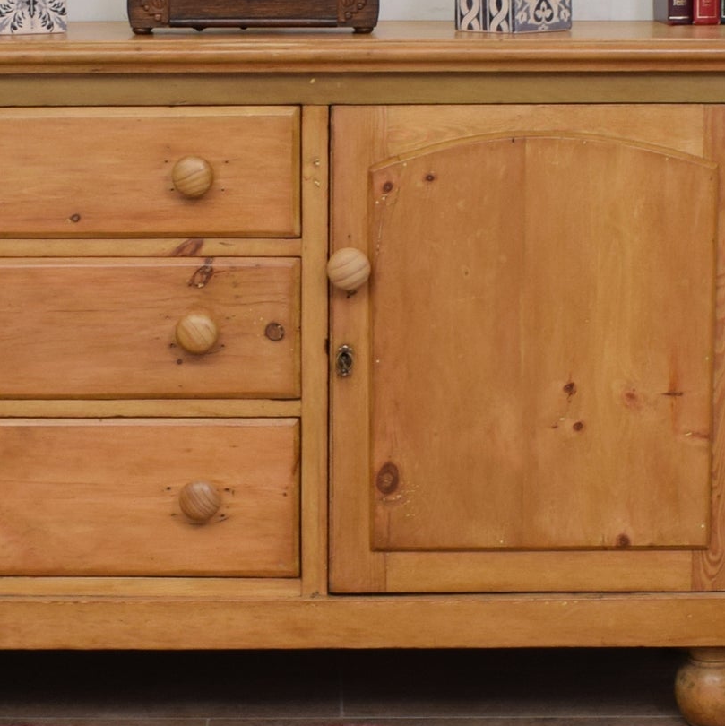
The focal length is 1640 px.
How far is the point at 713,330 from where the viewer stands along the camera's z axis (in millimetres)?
2048

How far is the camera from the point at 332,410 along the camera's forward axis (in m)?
2.04

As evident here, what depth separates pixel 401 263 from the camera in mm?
2013

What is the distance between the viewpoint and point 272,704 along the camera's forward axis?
2.25 meters

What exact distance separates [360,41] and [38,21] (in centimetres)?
45

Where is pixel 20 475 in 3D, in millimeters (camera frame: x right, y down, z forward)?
(-428, 141, 2032)

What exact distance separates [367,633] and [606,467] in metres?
0.36

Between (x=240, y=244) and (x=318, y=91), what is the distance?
0.21 metres

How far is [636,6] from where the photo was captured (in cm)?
244

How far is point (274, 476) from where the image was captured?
2054 mm

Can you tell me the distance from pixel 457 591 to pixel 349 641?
0.50ft

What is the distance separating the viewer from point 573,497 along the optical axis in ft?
6.79

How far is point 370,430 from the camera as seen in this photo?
2.05 metres

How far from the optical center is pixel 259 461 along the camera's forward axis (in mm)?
2048

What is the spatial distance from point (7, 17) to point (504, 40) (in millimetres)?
638

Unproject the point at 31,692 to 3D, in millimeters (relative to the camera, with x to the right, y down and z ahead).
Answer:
(-461, 460, 2274)

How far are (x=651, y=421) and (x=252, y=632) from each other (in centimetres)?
56

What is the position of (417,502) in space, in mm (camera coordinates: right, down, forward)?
(68, 174, 2063)
